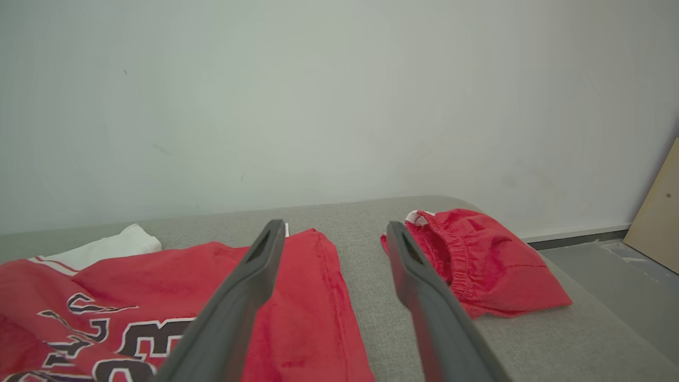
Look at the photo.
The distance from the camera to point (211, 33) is 478 millimetres.
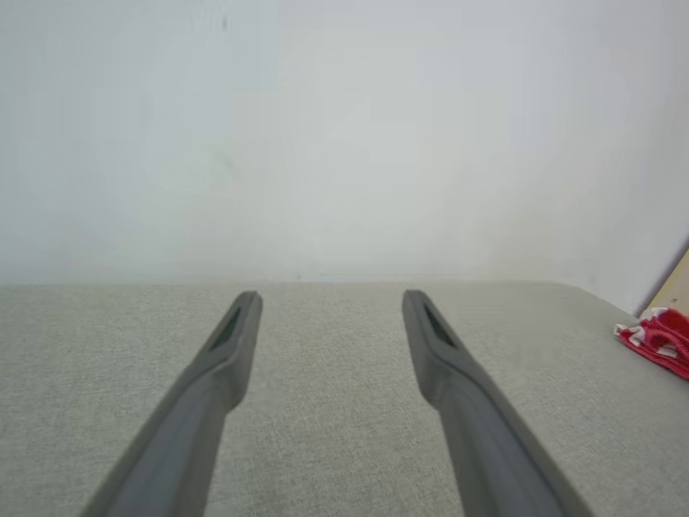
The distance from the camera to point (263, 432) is 188 millimetres.
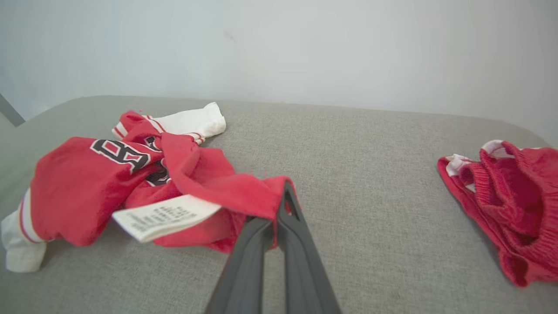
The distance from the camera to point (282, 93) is 582 millimetres.
